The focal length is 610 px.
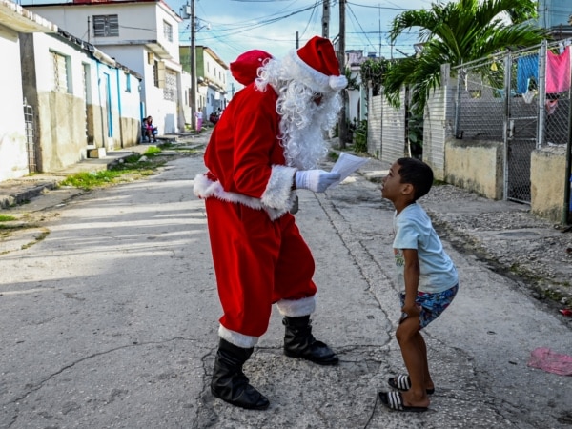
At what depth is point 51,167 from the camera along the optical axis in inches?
548

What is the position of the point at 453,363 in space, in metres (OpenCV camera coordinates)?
(0.88, 0.79, 3.15)

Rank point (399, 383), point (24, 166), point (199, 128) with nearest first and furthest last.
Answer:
point (399, 383), point (24, 166), point (199, 128)

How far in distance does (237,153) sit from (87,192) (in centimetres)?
902

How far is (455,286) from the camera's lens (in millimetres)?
2645

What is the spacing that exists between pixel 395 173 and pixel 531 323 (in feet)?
5.91

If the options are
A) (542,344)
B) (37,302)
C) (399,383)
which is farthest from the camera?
(37,302)

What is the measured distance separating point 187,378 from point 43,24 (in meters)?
10.7

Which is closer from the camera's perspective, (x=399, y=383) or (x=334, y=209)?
(x=399, y=383)

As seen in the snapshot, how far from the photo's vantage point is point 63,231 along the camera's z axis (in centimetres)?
720

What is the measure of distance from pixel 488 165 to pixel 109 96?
48.8 ft

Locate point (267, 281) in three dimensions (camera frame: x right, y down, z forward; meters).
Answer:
(-0.08, 0.30, 2.75)

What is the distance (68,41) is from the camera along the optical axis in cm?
1563

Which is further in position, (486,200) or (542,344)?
(486,200)

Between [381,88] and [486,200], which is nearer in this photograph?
[486,200]

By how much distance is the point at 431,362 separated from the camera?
3.16m

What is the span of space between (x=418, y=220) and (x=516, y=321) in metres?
1.70

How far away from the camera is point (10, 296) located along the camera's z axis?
454 centimetres

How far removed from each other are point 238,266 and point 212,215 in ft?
1.05

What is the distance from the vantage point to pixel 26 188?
34.6 feet

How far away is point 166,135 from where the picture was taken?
104 feet

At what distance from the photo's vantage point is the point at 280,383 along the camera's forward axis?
298 centimetres

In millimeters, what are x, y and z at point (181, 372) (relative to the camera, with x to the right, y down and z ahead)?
(-529, 803, 3117)
